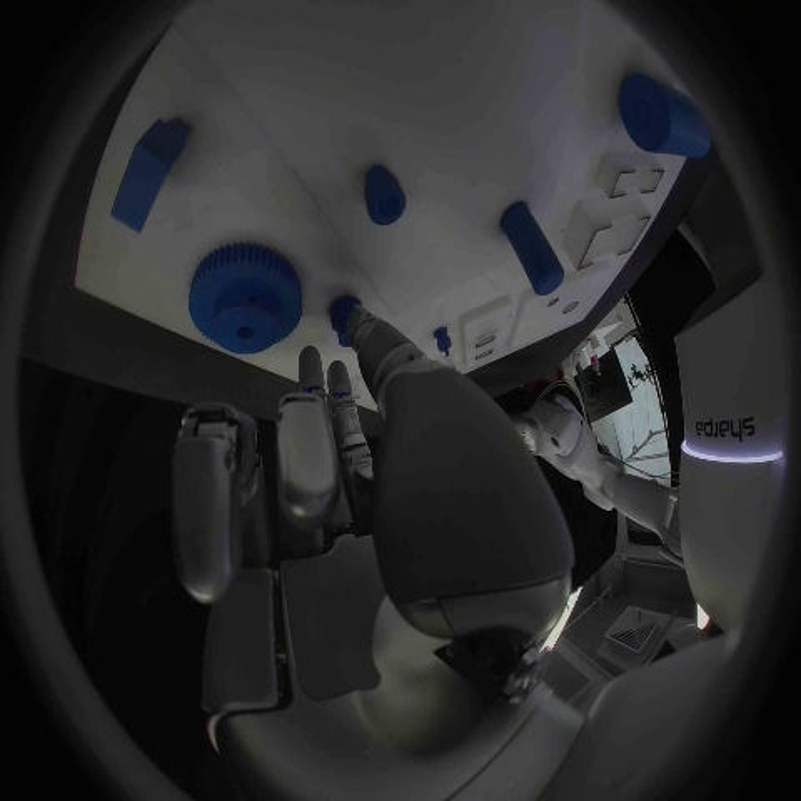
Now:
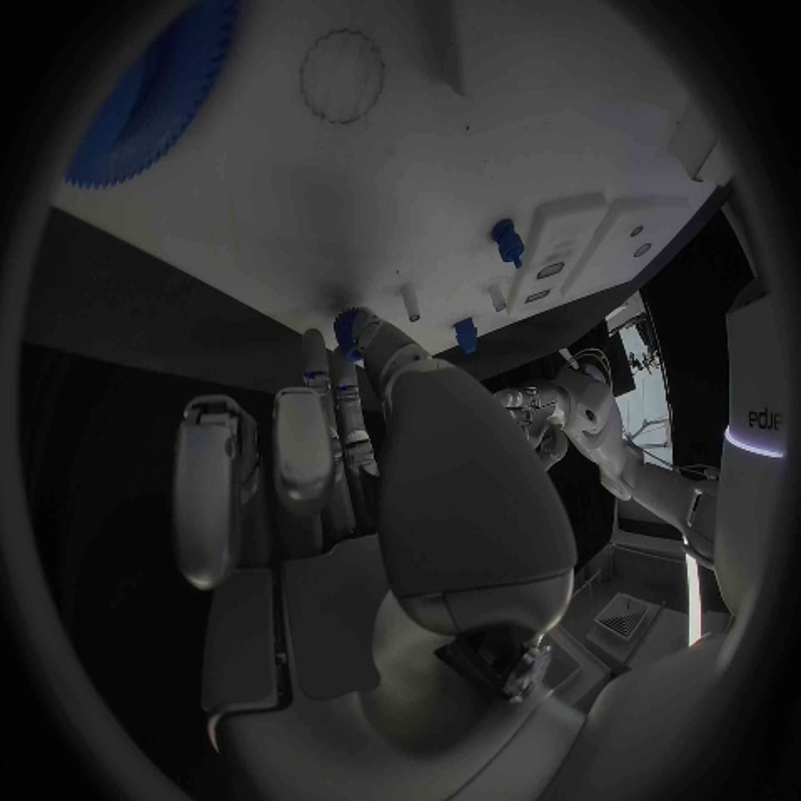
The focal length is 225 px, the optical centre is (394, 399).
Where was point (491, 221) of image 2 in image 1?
[430, 330]
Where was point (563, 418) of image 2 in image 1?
[533, 444]
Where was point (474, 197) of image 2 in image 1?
[415, 325]
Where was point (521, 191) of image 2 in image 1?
[444, 314]
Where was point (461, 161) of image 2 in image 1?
[402, 316]
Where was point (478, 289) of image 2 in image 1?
[436, 358]
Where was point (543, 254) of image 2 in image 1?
[473, 337]
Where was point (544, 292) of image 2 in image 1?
[489, 351]
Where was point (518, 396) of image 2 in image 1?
hidden
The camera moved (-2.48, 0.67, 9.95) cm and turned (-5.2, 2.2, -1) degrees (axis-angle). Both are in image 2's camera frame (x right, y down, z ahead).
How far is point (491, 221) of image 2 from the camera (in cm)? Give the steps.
In image 1: (430, 330)
Lens distortion: too large to triangulate
Depth by eye: about 9.8 cm
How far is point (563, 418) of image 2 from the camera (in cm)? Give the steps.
In image 1: (533, 444)
Lens distortion: too large to triangulate
Depth by eye: about 31.2 cm
